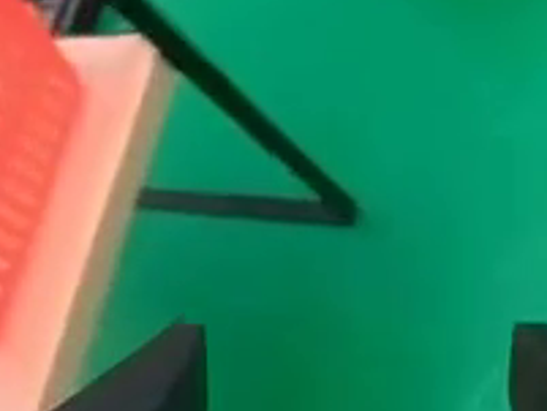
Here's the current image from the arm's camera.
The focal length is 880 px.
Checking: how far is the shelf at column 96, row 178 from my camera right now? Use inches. Approximately 10.6 in.
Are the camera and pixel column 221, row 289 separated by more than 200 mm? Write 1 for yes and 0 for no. 1
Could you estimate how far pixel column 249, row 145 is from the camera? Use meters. About 0.447 m from the camera.
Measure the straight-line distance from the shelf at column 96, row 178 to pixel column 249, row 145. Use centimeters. approx 18.4 cm
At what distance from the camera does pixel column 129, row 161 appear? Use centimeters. 27.2 cm from the camera.
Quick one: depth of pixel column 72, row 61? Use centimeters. The camera is 29.1 cm from pixel column 72, row 61.
